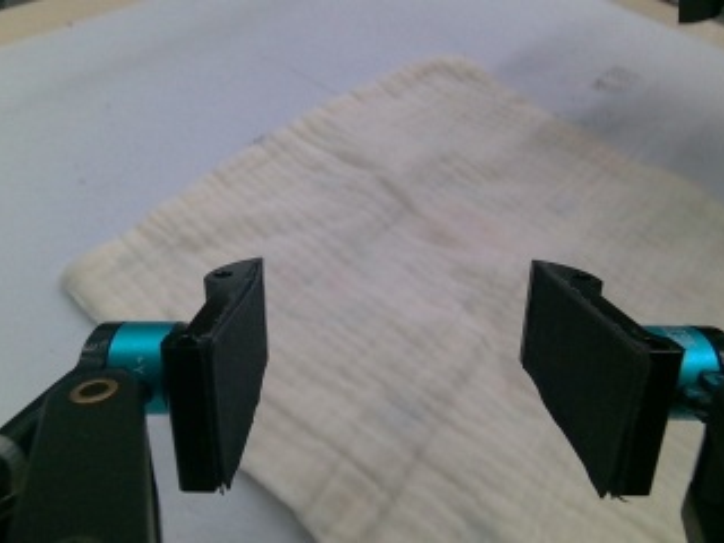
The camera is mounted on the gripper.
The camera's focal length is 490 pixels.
point (507, 222) farther than point (134, 415) by: 20 cm.
point (399, 71) farther than point (75, 220) by: 12 cm.
point (290, 32) farther than point (177, 69) by: 5 cm.
measured depth of point (704, 514): 7 cm.
distance between point (704, 514) and point (290, 32): 36 cm.
